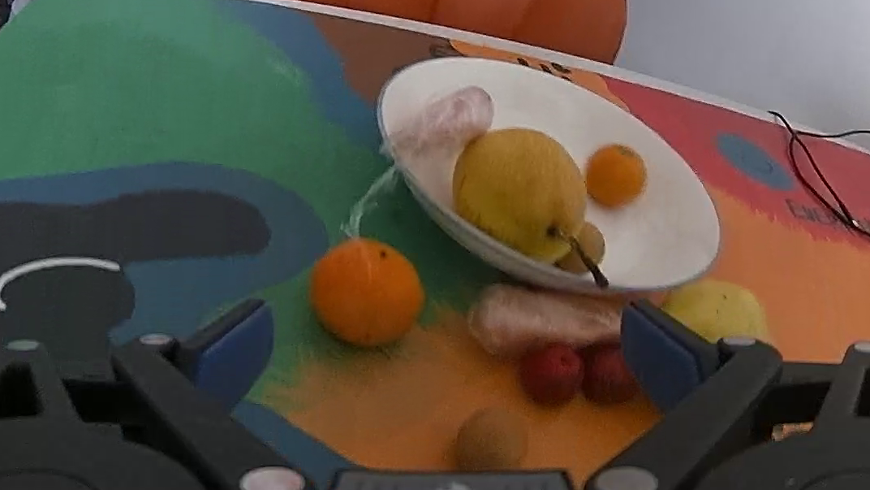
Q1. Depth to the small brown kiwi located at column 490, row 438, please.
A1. about 190 millimeters

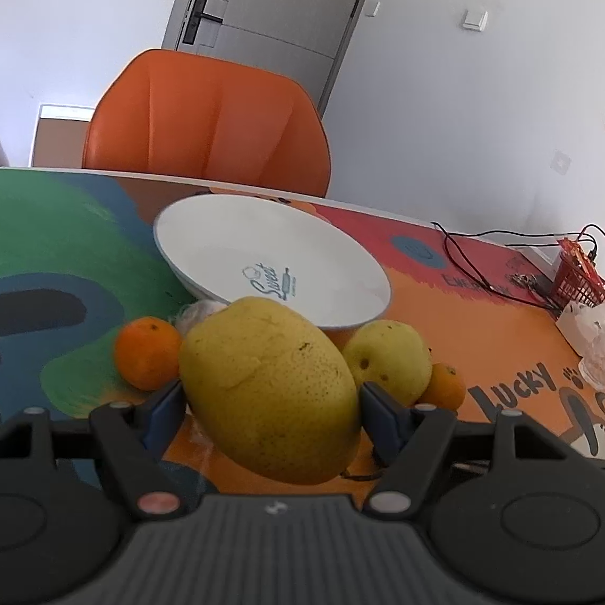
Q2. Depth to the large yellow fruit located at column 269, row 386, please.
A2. about 120 millimeters

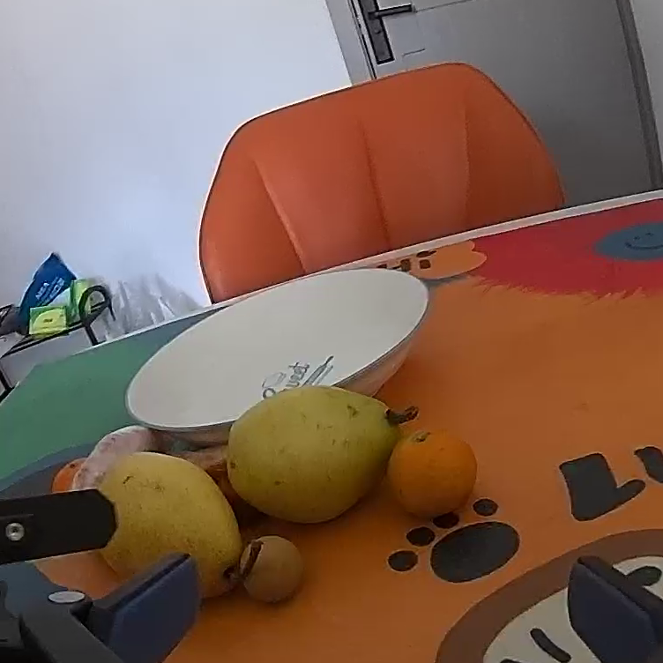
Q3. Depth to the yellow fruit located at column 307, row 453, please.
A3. about 271 millimeters

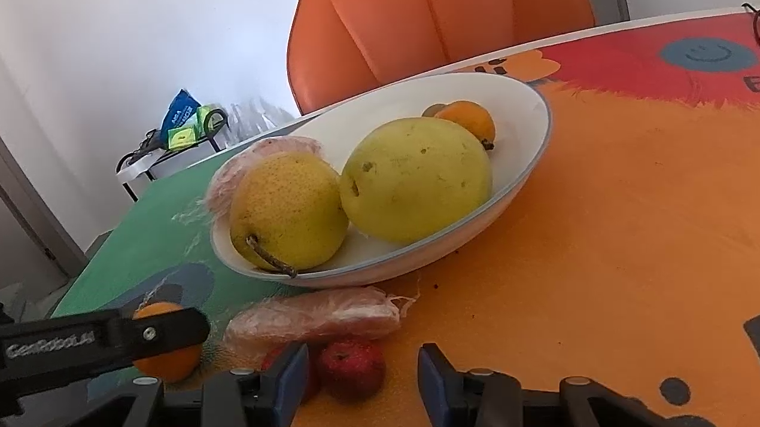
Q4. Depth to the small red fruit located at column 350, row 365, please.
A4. about 162 millimeters

